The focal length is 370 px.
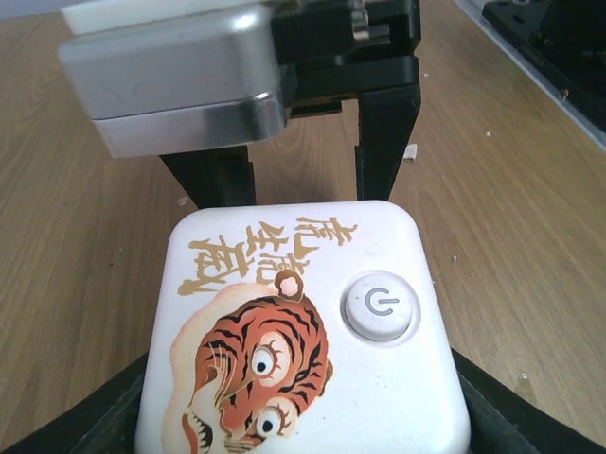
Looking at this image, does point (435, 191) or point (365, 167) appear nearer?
point (365, 167)

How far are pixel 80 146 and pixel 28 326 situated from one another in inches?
5.75

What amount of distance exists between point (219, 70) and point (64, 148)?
0.26 m

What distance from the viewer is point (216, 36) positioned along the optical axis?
0.06m

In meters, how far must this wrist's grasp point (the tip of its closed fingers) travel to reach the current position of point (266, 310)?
0.03

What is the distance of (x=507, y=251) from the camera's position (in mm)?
194

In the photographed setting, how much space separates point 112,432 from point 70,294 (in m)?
0.16

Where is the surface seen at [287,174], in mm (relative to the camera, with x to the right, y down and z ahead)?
(-9, -36, 240)

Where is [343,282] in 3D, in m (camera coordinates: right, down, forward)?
(0.008, 0.010, 0.076)

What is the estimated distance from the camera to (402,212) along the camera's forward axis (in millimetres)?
87

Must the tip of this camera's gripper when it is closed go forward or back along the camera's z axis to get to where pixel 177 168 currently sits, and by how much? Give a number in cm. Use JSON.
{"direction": "forward", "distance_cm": 4.4}

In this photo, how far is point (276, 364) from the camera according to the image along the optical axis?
67 millimetres

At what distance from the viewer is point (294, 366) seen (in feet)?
0.22

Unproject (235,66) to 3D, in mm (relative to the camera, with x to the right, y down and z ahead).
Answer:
(-12, -29, 66)

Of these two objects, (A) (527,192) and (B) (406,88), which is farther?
(A) (527,192)

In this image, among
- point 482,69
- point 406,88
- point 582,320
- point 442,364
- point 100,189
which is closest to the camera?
point 442,364

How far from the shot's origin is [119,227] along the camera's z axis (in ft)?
0.72

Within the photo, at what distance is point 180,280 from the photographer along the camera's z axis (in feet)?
0.25

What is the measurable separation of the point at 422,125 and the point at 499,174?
64mm

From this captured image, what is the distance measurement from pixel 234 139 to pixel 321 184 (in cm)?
15.9

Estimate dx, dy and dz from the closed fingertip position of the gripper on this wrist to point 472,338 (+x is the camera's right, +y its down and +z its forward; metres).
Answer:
(0.076, 0.014, 0.071)

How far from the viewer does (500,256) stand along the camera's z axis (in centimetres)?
19.2

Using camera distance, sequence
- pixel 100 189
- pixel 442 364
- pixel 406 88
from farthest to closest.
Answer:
pixel 100 189, pixel 406 88, pixel 442 364

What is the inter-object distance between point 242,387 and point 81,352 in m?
0.15

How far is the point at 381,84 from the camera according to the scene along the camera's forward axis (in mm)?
121

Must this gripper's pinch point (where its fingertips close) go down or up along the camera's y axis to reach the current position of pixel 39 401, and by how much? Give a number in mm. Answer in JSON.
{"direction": "down", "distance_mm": 40}
